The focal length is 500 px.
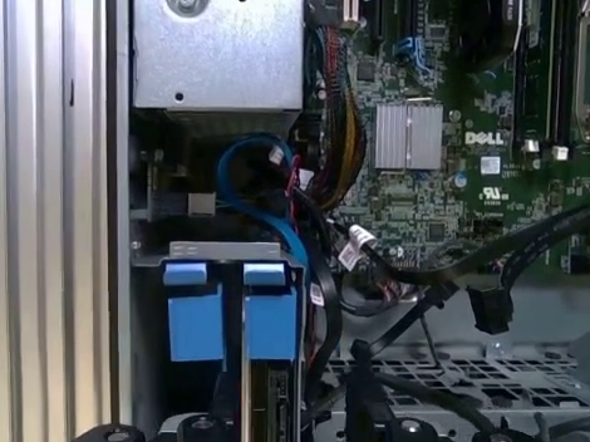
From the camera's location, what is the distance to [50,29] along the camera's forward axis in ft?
1.091

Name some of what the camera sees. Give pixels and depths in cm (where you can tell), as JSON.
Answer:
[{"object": "disk", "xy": [270, 433], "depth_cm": 20.4}, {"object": "power-supply box", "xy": [215, 42], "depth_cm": 18.2}, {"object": "perforated cage", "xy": [456, 369], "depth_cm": 33.3}, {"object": "black cable", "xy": [491, 307]}, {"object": "blue cable", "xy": [225, 173]}]

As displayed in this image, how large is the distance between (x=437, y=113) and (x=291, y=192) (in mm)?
136

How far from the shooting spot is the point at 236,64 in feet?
0.599

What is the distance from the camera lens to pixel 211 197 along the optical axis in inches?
9.76

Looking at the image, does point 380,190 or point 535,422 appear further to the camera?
point 380,190

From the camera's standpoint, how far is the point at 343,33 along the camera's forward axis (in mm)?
328

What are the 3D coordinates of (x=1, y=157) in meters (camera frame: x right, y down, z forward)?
(-0.204, -0.044, 0.329)

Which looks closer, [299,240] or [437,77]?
[299,240]

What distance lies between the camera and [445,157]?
1.118ft

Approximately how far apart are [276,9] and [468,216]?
21.7 cm

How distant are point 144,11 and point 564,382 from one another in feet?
1.027

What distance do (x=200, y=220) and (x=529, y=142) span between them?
21.8 centimetres

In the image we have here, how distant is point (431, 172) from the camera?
340 millimetres

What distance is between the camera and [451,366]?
34.2cm

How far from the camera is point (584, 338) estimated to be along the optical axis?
1.033 ft

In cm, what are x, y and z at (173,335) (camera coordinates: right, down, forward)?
(-4.8, 4.6, 19.3)

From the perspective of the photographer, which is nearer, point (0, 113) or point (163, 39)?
point (163, 39)
